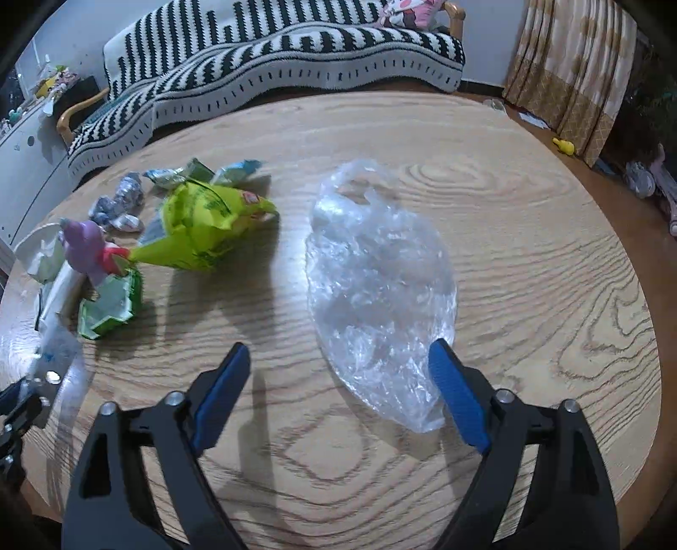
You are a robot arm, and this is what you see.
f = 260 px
Q1. State how much farther from the camera pixel (348, 121) is than pixel (257, 201). Use mm. Answer in a sentence.
A1. The gap is 94 mm.

Q2. Need to know if pixel (415, 371) is further from the camera than pixel (243, 208). (Y/N)
A2. N

Q3. In this picture, how far from the camera is pixel (165, 308)? Use mm. Answer in a sentence.
A3. I'd say 148 mm.

Q4. Distance of pixel (137, 352) from the lens? Use mm. Tell me briefly.
A4. Looks like 132 mm.

Q5. What's the depth of pixel (116, 250) in this frame? Use mm. Tell me briefly.
A5. About 138 mm from the camera.

